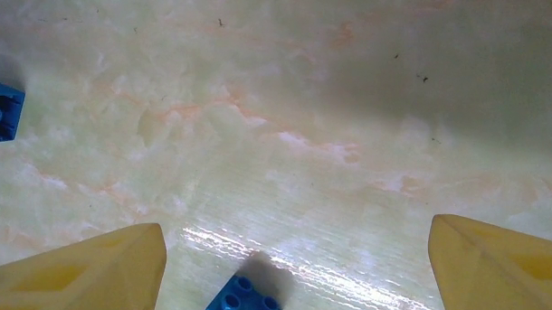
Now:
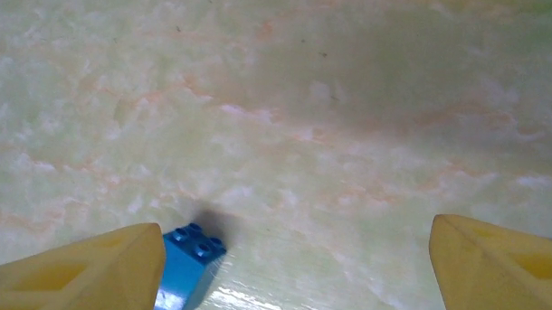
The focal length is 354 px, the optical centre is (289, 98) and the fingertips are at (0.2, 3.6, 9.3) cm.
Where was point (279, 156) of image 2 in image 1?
[354, 207]
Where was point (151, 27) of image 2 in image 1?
[184, 17]
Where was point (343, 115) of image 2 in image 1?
[445, 163]
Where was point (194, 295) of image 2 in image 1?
out of view
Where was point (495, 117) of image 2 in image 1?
out of view
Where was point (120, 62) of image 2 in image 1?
[144, 61]
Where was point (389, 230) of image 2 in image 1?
out of view
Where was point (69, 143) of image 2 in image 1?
[83, 158]
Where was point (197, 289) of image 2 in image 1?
out of view
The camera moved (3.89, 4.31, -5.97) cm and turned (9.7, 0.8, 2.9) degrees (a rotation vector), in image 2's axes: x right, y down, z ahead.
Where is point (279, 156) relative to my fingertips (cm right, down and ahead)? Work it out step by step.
In image 1: (354, 207)
Lens distortion: small
Without the rotation = (354, 207) rotated by (-9.7, -0.8, -2.9) degrees = (361, 273)
Shift in y = 273 - 156 = 117 px
Pixels from centre = 273 - 98 = 175 px
Depth = (focal length * move down - pixels from centre * move ahead) / shift = (354 * 4.31 - 175 * (-5.97)) / 117 = (1525.74 - (-1044.75)) / 117 = 2570.49 / 117 = 22.0 cm
Right of the camera = (x - centre x) * depth / focal length = (279 - 289) * 22.0 / 354 = -0.6 cm
Down from the camera = (y - centre y) * depth / focal length = (156 - 98) * 22.0 / 354 = 3.6 cm
From the fingertips = (right, down, depth) - fingertips = (-0.6, 3.6, 22.0) - (0.2, 3.6, 9.3) = (-0.8, 0.0, 12.7) cm
Is that point where the fingertips would close? no
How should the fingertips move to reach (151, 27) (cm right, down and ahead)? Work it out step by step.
In image 1: (184, 17)
Lens distortion: small
Without the rotation = (184, 17) rotated by (-9.7, -0.8, -2.9) degrees = (179, 83)
Shift in y = 83 - 27 = 56 px
Pixels from centre = 83 - 98 = -15 px
Depth = (focal length * move down - pixels from centre * move ahead) / shift = (354 * 4.31 - (-15) * (-5.97)) / 56 = (1525.74 - 89.55) / 56 = 1436.19 / 56 = 25.6 cm
Right of the camera = (x - centre x) * depth / focal length = (151 - 289) * 25.6 / 354 = -10.0 cm
Down from the camera = (y - centre y) * depth / focal length = (27 - 98) * 25.6 / 354 = -5.1 cm
From the fingertips = (right, down, depth) - fingertips = (-10.0, -5.1, 25.6) - (0.2, 3.6, 9.3) = (-10.2, -8.7, 16.3) cm
Is that point where the fingertips would close? no
